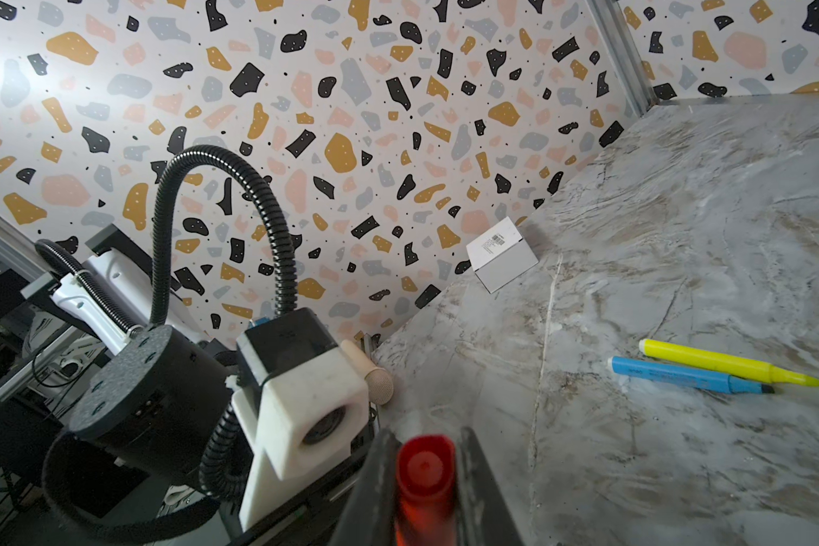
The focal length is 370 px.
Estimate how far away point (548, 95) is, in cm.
71.5
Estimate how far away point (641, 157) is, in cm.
60.1
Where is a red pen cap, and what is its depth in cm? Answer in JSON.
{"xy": [426, 474], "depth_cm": 7.6}
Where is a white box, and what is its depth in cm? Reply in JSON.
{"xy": [501, 253], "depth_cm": 56.7}
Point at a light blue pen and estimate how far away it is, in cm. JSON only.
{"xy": [684, 373], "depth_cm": 31.5}
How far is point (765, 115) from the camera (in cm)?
49.2
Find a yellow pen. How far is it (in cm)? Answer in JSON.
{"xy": [724, 363], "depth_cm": 30.3}
